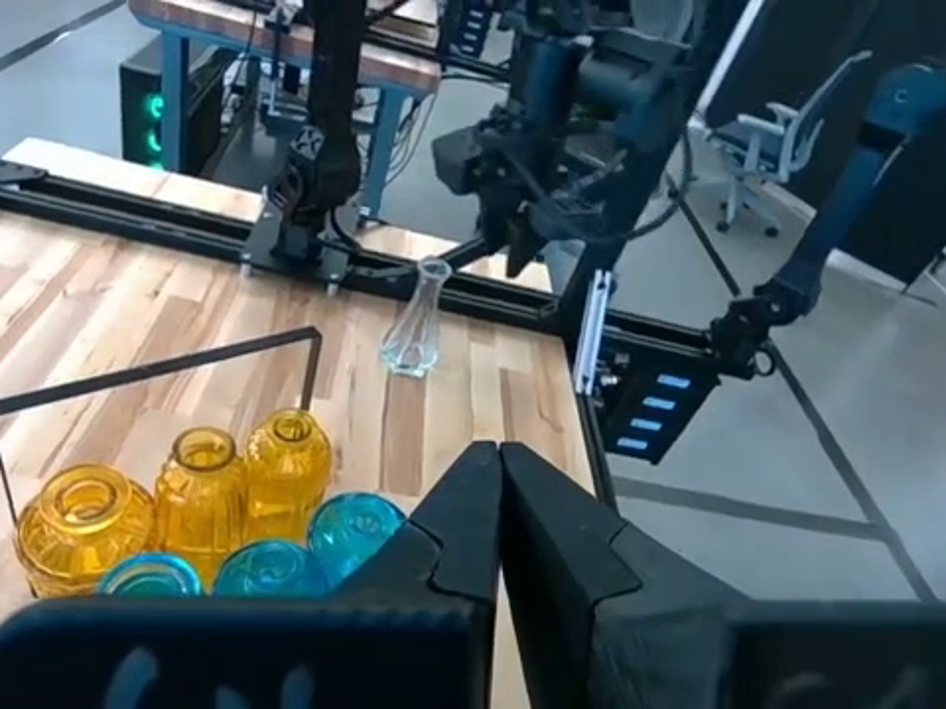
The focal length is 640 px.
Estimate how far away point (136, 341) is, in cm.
64.8
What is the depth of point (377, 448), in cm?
62.9
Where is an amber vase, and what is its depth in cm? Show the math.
Position in the image: (202, 471)
Opposite edges: (156, 507), (243, 507)
Span in pixels = 243 − 156 = 87 px
Actual span ≈ 5.0 cm
Depth = focal length × actual span / span in pixels = 640 × 5.0 / 87 = 36.8 cm
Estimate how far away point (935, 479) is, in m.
2.51
